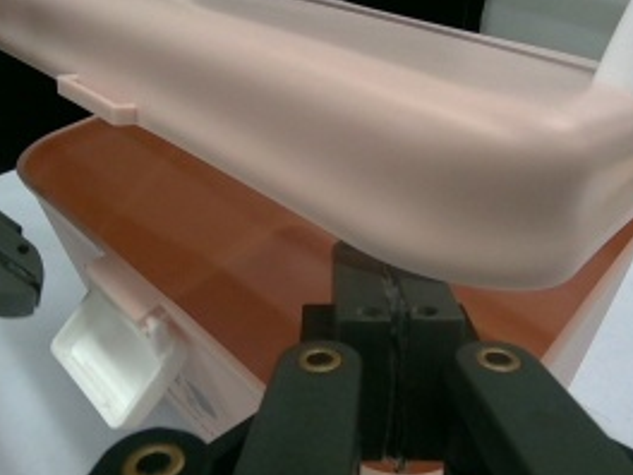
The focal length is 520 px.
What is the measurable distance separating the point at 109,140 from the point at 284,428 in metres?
0.216

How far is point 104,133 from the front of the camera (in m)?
0.241

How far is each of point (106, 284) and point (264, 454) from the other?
0.402 ft

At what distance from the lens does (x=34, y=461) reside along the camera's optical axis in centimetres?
25.3

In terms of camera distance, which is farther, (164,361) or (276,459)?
(164,361)

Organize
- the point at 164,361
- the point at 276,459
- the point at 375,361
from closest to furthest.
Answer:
the point at 276,459, the point at 375,361, the point at 164,361

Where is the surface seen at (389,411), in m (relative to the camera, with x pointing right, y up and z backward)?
(0.011, -0.027, -0.079)

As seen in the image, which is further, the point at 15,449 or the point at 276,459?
the point at 15,449

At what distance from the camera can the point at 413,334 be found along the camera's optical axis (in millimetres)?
77

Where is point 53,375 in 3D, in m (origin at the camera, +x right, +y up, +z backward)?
(-0.145, -0.076, -0.290)

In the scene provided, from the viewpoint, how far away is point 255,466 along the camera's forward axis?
0.172 ft

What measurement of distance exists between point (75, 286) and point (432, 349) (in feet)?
1.035

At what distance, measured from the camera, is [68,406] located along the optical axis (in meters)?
0.275

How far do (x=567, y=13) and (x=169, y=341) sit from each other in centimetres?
174.8

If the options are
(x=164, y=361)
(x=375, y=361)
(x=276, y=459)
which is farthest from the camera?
(x=164, y=361)

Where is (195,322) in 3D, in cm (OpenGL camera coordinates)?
(-3.2, -2.2, -13.8)

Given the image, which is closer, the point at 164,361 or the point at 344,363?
the point at 344,363

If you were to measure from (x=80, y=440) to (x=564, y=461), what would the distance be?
0.263 m

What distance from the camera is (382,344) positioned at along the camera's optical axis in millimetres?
78

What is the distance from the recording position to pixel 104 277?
16.4 cm

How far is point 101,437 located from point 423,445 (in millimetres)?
229

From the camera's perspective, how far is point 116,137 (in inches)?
9.58

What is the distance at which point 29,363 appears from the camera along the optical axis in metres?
0.298
